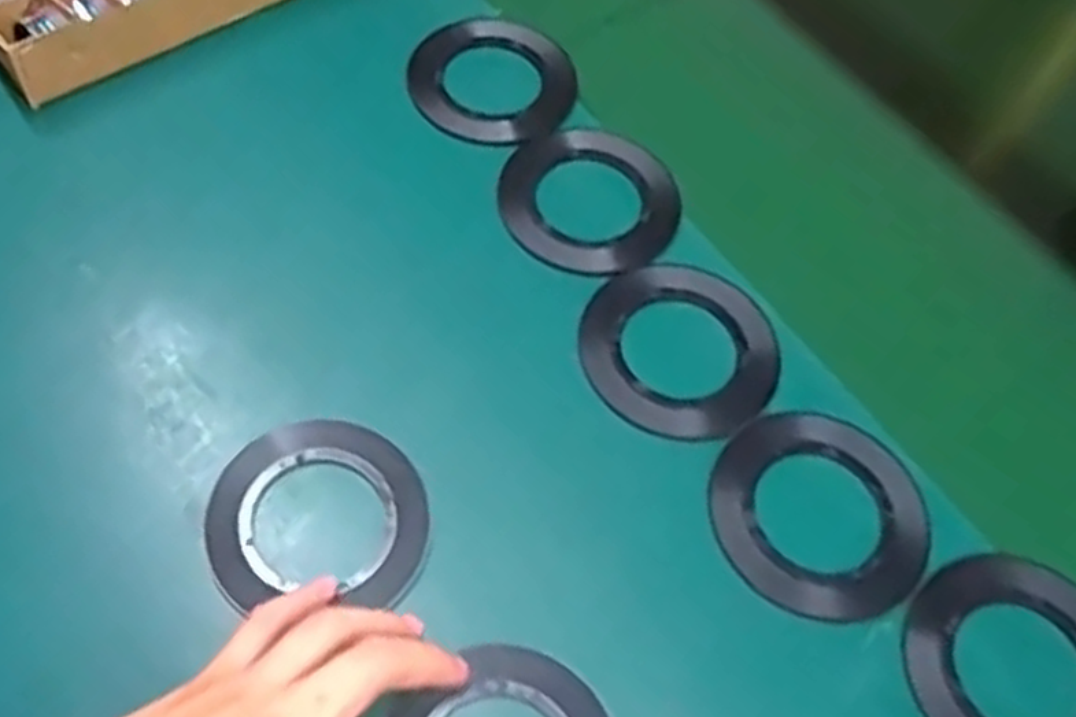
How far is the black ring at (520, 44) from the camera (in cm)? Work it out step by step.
Edges: (406, 82), (578, 82)
Actual size ~ 10.4 cm
Apparent size = 578 - 406 = 172 px
Focal length ~ 1010 px
Depth = focal length * actual size / apparent size = 1010 * 10.4 / 172 = 61.1 cm
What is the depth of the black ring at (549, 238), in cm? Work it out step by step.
Edges: (497, 202), (680, 202)
Actual size ~ 10.2 cm
Apparent size = 680 - 497 = 183 px
Depth = focal length * actual size / apparent size = 1010 * 10.2 / 183 = 56.3 cm
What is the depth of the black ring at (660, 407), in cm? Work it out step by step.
Edges: (577, 349), (779, 349)
Actual size ~ 10.4 cm
Apparent size = 779 - 577 = 202 px
Depth = focal length * actual size / apparent size = 1010 * 10.4 / 202 = 52.0 cm
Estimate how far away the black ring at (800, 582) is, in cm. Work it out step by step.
Edges: (709, 516), (929, 516)
Actual size ~ 10.4 cm
Apparent size = 929 - 709 = 220 px
Depth = focal length * actual size / apparent size = 1010 * 10.4 / 220 = 47.7 cm
